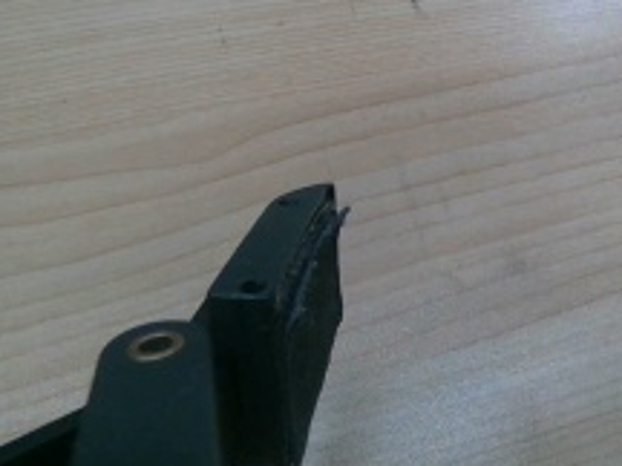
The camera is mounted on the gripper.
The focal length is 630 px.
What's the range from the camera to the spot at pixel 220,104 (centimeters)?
18.9 cm.

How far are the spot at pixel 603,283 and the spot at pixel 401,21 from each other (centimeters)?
10.7 cm.

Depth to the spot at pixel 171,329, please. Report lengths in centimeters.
7.5 cm.

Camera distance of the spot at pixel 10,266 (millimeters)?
169 mm.

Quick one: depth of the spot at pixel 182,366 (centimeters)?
6.8 cm.

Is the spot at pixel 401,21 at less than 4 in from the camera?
No.

